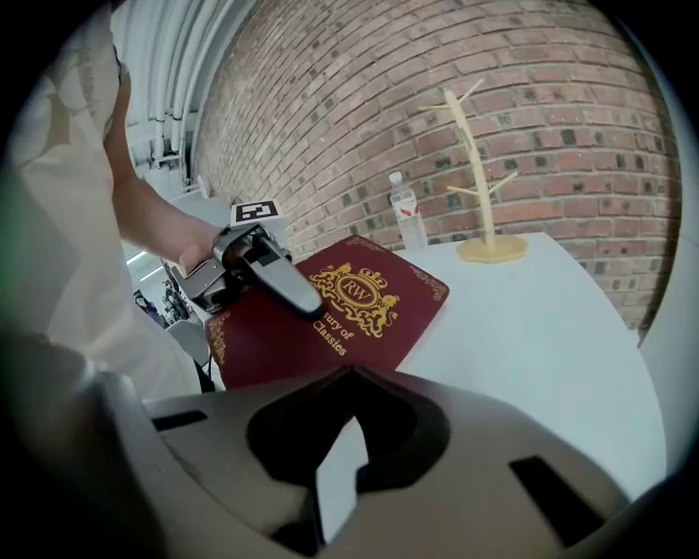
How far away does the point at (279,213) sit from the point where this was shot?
18.4 cm
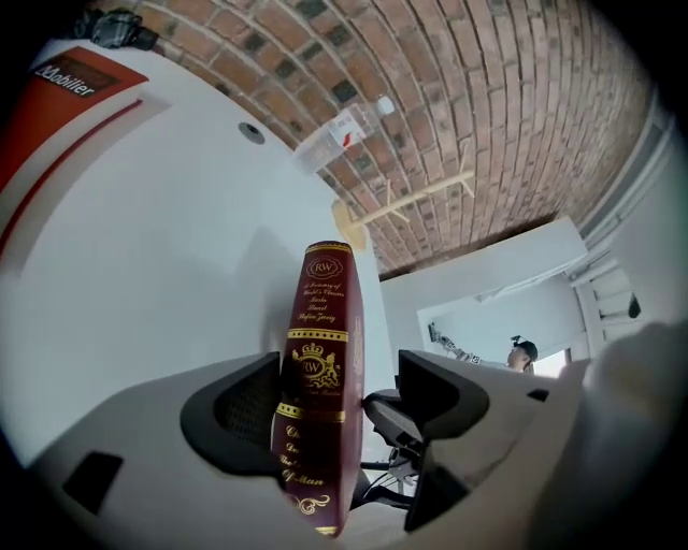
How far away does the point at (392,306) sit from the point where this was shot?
97.7 cm
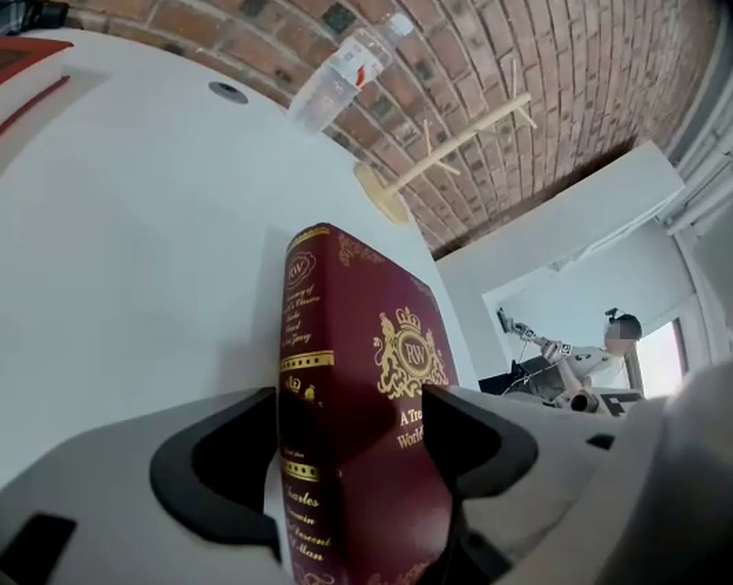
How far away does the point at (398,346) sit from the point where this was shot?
13.2 cm
